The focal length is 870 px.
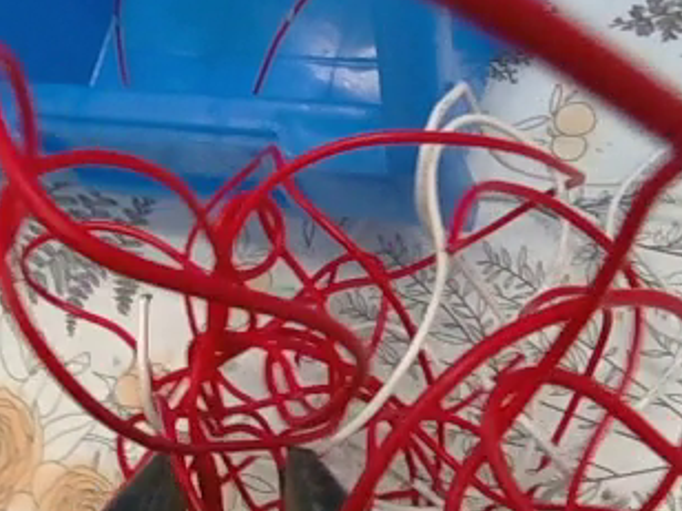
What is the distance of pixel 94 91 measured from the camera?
21.3 cm

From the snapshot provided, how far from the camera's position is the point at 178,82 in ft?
0.90

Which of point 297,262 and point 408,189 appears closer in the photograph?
point 408,189

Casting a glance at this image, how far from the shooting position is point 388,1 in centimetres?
15.9

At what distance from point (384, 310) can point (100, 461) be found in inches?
3.64

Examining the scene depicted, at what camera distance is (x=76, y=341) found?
256 mm

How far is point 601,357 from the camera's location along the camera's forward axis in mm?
210

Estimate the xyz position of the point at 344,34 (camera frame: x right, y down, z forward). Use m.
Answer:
(0.000, -0.063, 0.263)

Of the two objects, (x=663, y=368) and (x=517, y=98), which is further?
(x=517, y=98)

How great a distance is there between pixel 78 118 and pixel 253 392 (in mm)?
83

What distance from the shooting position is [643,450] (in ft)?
0.66

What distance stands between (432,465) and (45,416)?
12.0 cm

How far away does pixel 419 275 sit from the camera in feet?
0.76

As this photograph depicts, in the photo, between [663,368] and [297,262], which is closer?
[663,368]

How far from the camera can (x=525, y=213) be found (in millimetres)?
228

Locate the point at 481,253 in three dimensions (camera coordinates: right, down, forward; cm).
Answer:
(3.5, 0.0, 22.9)

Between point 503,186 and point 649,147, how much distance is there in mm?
36

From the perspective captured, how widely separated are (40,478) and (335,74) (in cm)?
14.6

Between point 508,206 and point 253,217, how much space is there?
6.9cm

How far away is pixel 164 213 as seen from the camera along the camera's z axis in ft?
0.86

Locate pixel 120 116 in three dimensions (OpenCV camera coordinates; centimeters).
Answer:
(-5.3, -3.3, 20.8)
